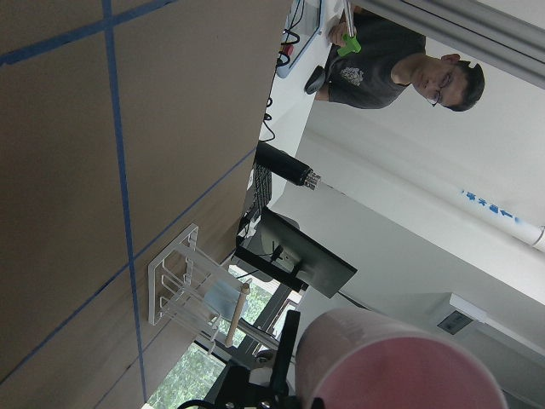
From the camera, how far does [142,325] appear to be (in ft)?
2.757

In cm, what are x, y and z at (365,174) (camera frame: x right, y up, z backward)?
(62.9, 21.5, -266.8)

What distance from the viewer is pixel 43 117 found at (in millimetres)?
348

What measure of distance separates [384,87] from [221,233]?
3.466 feet

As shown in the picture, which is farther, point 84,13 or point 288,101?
point 288,101

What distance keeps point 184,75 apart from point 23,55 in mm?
223

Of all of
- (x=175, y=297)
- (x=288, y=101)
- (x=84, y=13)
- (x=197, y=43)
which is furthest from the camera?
(x=288, y=101)

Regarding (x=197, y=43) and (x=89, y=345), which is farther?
(x=89, y=345)

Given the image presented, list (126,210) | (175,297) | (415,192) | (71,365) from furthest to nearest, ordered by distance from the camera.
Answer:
1. (415,192)
2. (175,297)
3. (71,365)
4. (126,210)

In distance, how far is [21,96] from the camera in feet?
1.048

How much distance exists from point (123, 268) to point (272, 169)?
26.24 inches

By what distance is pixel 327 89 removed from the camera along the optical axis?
176.4 cm

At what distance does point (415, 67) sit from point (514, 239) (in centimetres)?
159.4

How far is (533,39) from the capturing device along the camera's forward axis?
521 mm

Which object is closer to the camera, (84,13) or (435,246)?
(84,13)

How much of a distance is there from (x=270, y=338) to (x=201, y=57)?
3.632 ft

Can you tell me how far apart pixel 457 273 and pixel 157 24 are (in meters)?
2.465

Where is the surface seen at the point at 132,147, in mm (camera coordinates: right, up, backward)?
(-173, 72, -488)

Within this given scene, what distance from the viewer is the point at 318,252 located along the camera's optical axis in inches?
43.78

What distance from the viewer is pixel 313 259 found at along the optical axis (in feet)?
3.877

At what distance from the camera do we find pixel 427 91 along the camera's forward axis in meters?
1.516

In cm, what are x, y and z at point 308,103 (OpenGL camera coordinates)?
(13.9, 39.5, -152.2)

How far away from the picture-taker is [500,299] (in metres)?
2.399
